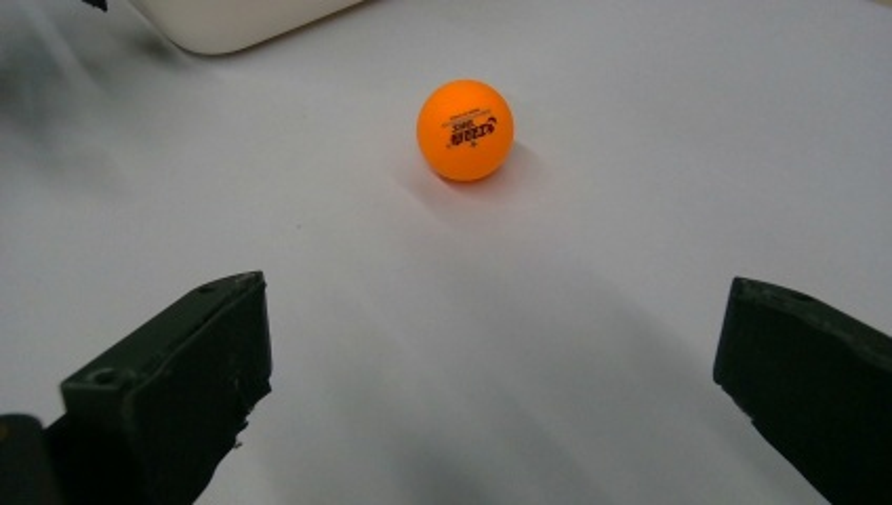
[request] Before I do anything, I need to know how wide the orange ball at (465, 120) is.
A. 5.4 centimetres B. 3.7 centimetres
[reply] B
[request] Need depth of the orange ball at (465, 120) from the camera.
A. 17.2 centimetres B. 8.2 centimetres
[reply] A
